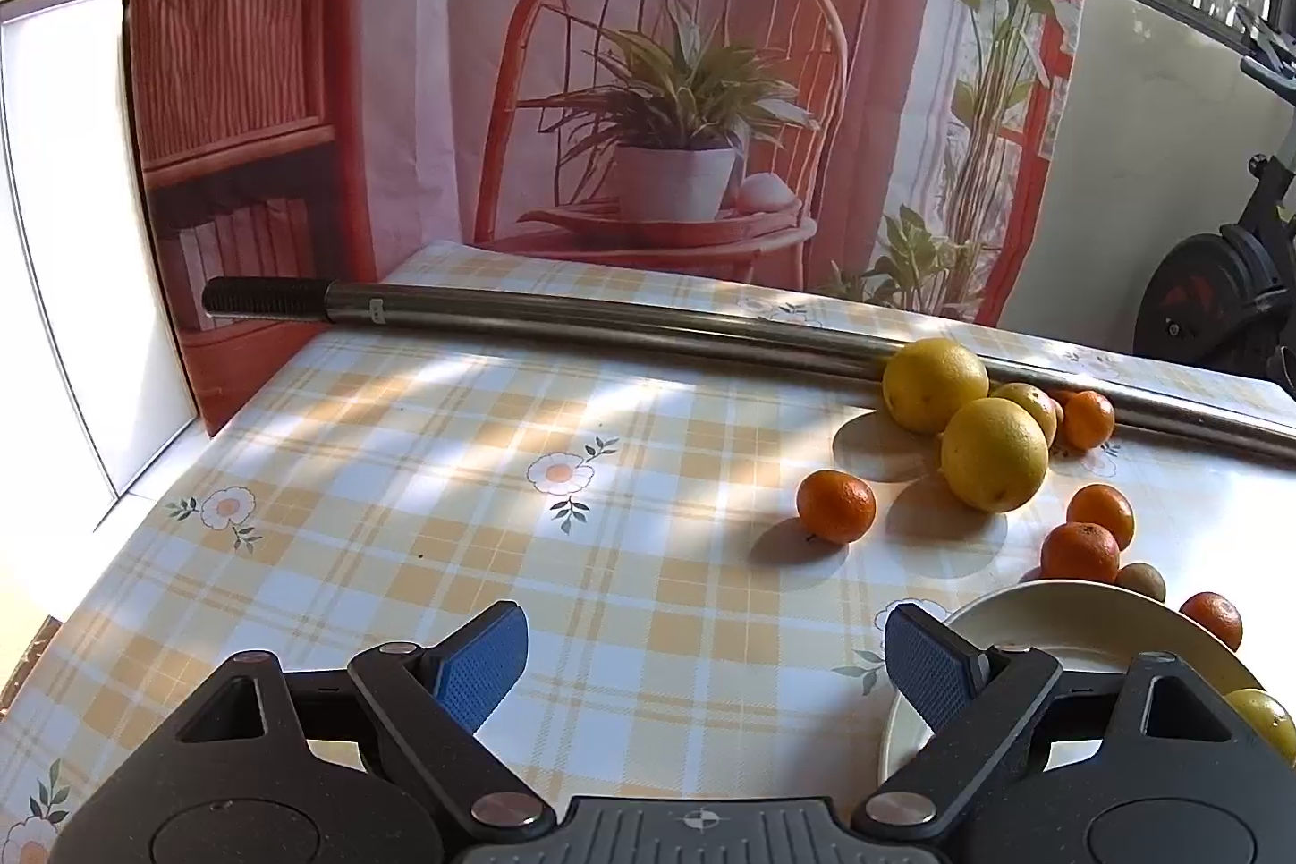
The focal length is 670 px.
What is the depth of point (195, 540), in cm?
23.5
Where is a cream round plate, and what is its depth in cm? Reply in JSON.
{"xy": [1090, 625], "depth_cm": 23.4}
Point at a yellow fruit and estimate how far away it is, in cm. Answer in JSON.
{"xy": [931, 376], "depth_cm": 33.5}
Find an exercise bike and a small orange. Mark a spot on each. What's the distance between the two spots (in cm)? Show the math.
Exercise bike: at (1224, 302), depth ≈ 97.9 cm
Small orange: at (832, 500), depth ≈ 27.0 cm
Difference across the image ≈ 101.2 cm
Depth difference = 97.9 − 27.0 = 70.9 cm
Straight-line distance = √(difference across the image² + depth difference²) = √(101.2² + 70.9²) = 123.6 cm
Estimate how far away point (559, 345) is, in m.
0.399
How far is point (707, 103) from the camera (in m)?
0.611
